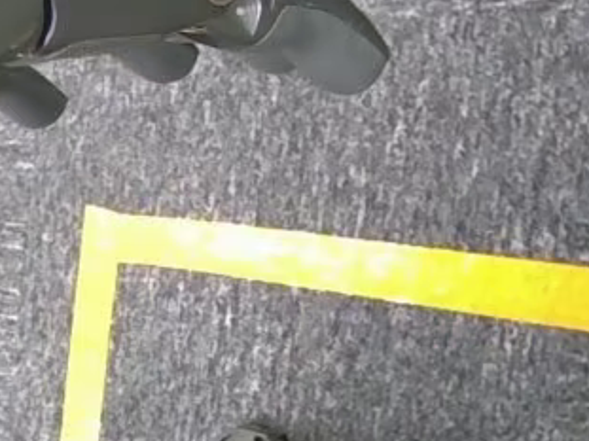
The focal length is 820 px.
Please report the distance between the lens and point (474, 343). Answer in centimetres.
Depth: 63.1 centimetres.

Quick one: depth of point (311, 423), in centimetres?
About 66.8 centimetres.

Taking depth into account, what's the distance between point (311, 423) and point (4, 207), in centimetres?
They're about 38.0 centimetres apart.

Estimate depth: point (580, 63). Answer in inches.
Roughly 24.6 inches.

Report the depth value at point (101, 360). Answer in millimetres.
Its depth is about 742 millimetres.

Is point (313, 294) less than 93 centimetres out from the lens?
Yes.

